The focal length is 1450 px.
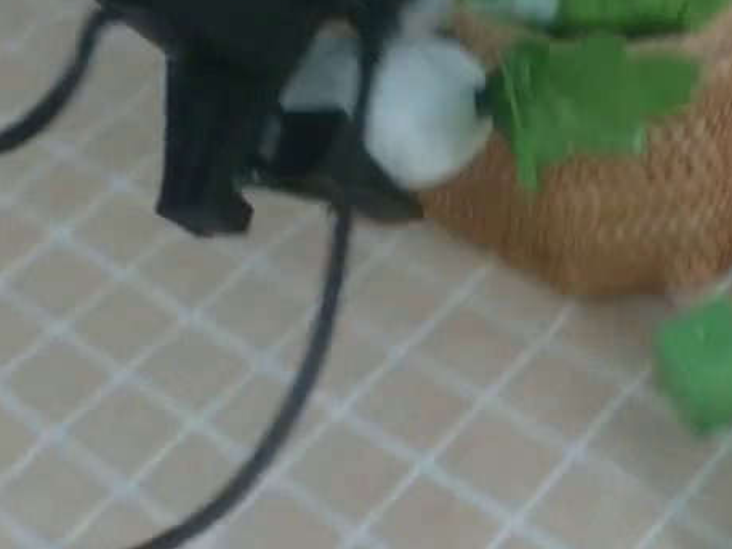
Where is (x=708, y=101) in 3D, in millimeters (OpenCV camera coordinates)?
(131, -67, 550)

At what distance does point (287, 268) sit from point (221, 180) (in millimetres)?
262

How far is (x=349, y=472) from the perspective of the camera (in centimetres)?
59.8

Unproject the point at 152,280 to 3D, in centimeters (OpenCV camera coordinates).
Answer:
(-10.0, 0.3, 70.0)

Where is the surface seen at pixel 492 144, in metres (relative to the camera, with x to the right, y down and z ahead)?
(0.052, -0.053, 0.594)

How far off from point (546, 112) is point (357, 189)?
0.07 metres

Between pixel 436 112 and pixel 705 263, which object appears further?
pixel 705 263

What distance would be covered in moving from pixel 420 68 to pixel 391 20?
0.115ft

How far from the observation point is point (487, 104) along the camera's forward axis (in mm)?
485

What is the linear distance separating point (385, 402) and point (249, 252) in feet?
0.41

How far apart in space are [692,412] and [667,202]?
8.7 cm

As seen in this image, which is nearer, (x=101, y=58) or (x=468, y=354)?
(x=468, y=354)

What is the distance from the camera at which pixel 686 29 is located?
0.68 metres

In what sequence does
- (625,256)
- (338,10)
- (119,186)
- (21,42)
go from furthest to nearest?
1. (21,42)
2. (119,186)
3. (625,256)
4. (338,10)

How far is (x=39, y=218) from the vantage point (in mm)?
749

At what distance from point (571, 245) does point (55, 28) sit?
1.293 ft

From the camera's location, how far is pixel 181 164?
0.43 meters

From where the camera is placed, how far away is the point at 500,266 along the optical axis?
2.167ft

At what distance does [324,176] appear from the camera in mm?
452

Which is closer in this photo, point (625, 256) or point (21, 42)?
point (625, 256)

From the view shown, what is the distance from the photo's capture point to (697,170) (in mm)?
577

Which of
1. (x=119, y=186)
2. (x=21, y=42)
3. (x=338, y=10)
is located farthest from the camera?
(x=21, y=42)

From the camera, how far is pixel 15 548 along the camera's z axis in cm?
60.6
